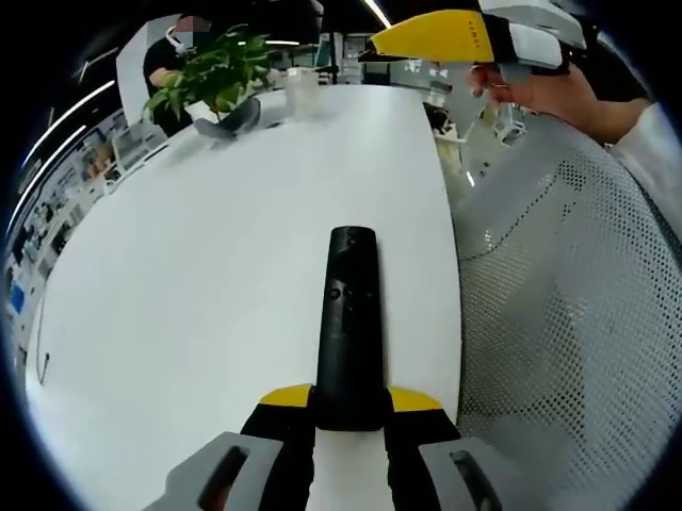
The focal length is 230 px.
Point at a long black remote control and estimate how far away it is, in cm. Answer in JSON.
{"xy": [348, 394], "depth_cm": 10.4}
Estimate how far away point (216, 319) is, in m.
0.152
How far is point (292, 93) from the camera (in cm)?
38.1
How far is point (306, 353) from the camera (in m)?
0.140
